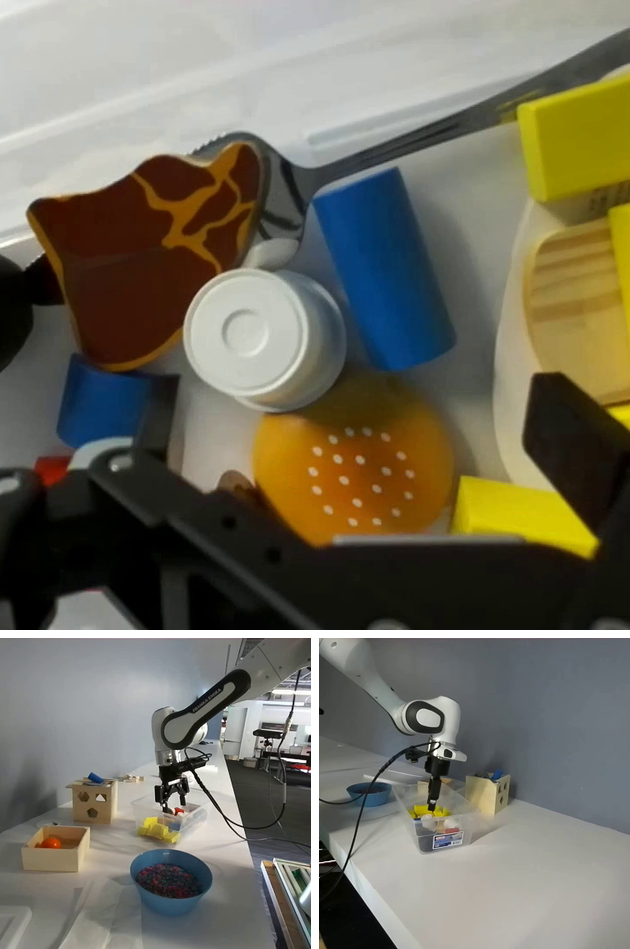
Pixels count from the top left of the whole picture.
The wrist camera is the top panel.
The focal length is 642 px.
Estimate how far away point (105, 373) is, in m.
0.23
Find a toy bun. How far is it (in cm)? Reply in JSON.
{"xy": [348, 482], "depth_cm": 21.7}
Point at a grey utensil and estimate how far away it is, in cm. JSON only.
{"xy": [462, 124], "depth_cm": 21.1}
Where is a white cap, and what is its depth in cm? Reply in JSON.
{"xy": [244, 334], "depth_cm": 18.6}
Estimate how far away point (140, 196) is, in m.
0.21
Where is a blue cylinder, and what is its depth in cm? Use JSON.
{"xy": [385, 266], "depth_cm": 19.9}
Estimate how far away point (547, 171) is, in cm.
19.3
